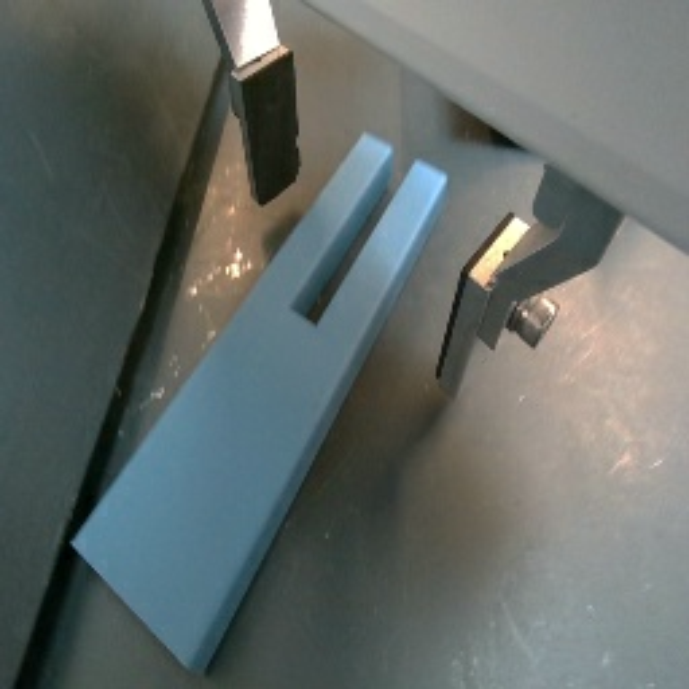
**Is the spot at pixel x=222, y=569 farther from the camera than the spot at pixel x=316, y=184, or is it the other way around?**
spot at pixel x=316, y=184

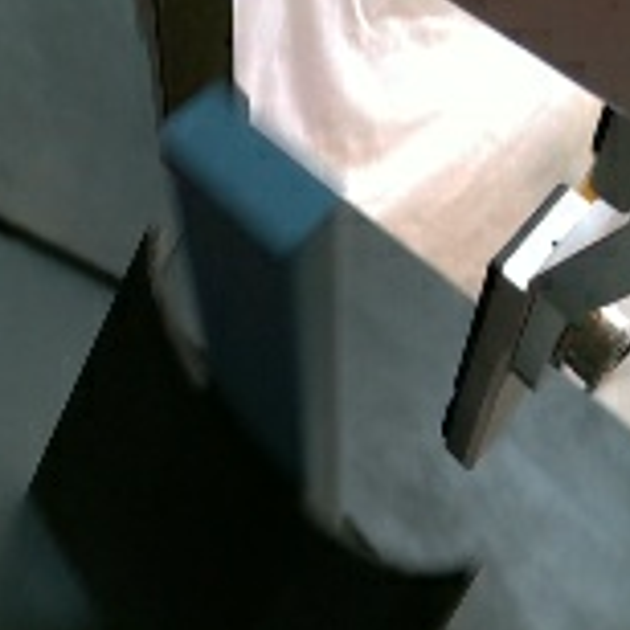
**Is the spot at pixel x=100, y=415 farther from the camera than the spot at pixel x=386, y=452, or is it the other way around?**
spot at pixel x=386, y=452

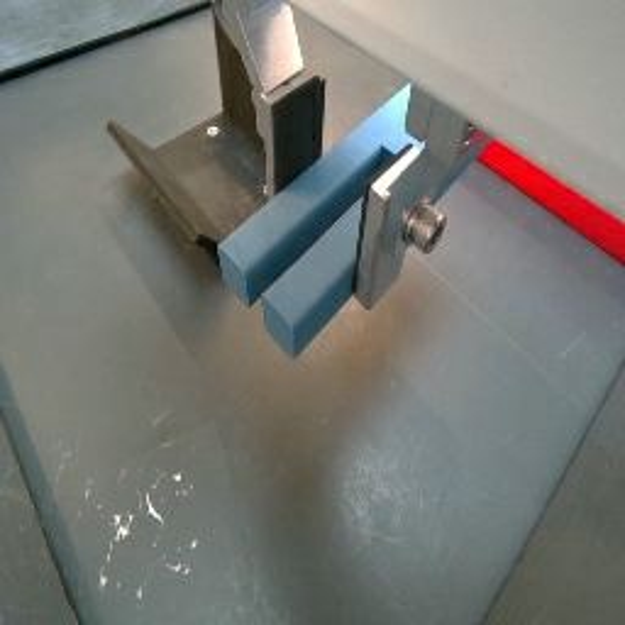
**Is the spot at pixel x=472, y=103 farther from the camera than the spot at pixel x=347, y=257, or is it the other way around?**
spot at pixel x=347, y=257

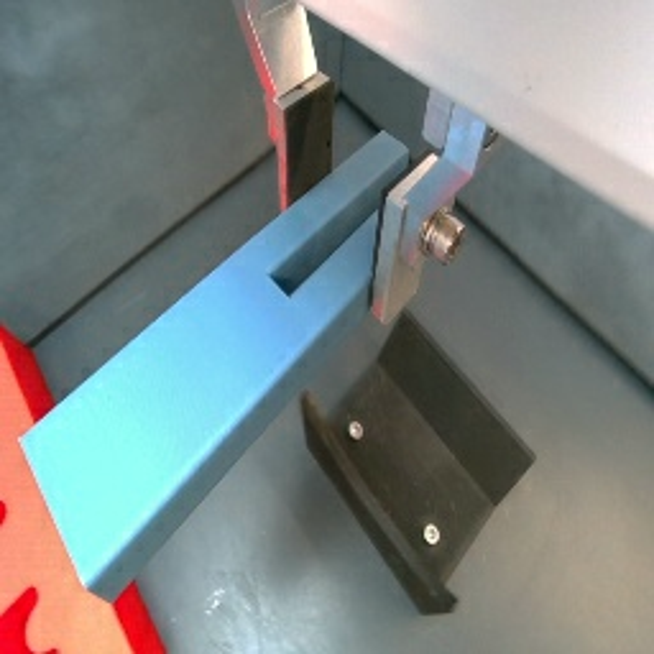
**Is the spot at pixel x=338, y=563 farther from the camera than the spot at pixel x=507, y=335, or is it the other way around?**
spot at pixel x=507, y=335

